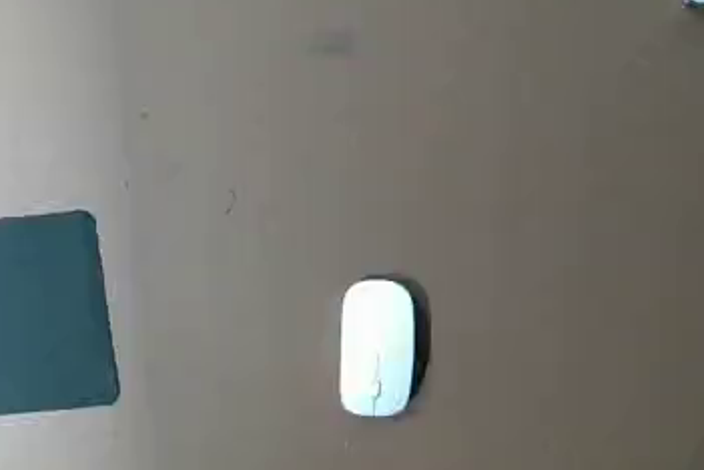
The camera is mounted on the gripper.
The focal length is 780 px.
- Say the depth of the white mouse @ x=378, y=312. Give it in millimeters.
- around 614 millimeters
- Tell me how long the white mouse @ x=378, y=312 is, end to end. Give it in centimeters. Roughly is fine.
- around 11 centimeters
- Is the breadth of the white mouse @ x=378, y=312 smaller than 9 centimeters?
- yep
